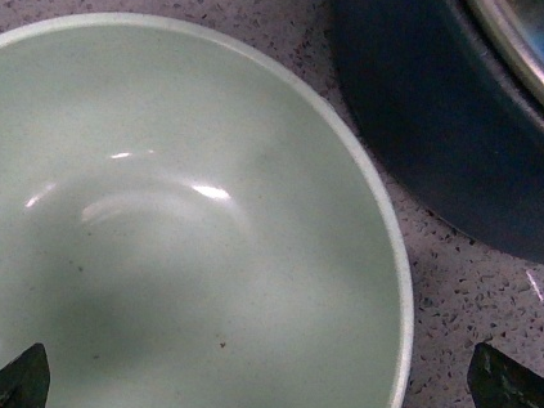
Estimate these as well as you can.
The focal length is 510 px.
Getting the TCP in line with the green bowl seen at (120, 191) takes 36 mm to the left and 0 mm up.
